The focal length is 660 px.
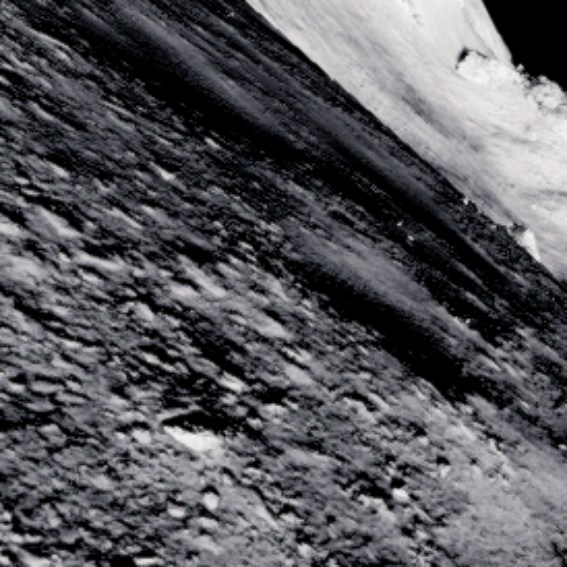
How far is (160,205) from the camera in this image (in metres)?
1.57

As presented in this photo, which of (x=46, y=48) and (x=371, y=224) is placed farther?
(x=371, y=224)

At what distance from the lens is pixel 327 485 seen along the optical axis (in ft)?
3.78

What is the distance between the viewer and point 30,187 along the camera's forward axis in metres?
1.26

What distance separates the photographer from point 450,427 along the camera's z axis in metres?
1.65

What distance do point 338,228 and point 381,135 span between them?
318 cm

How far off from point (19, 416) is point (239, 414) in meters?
0.40

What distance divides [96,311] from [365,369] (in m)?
0.71

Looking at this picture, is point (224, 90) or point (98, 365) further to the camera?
point (224, 90)

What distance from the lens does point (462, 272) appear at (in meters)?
3.26

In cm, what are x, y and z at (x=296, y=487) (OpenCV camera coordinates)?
(2, 35, 109)

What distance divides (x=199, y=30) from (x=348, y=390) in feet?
9.40

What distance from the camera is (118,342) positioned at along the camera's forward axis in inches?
42.8

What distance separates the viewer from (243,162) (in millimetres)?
2278

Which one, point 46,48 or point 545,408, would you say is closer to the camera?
point 46,48

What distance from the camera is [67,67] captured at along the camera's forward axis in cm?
190

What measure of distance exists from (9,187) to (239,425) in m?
0.59

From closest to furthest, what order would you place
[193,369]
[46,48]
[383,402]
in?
[193,369] < [383,402] < [46,48]

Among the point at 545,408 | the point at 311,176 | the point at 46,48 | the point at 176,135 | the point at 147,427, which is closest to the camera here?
the point at 147,427

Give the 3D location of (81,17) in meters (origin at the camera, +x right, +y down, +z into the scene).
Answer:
(-0.68, -0.87, 2.40)

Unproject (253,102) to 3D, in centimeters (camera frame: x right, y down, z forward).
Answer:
(-13, -78, 314)

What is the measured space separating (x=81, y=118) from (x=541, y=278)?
4.13 m

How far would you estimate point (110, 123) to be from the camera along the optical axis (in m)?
1.78
